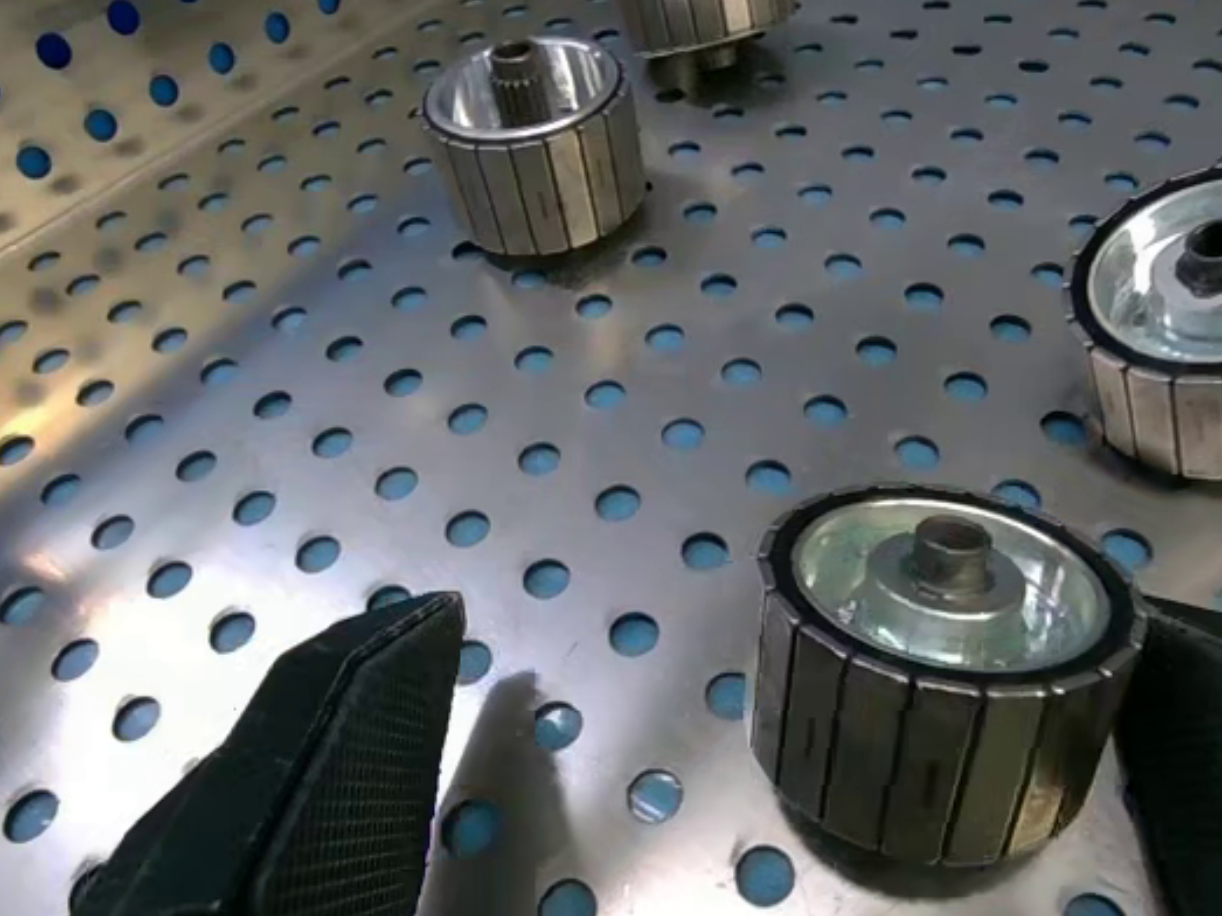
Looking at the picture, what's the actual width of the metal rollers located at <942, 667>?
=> ~32 millimeters
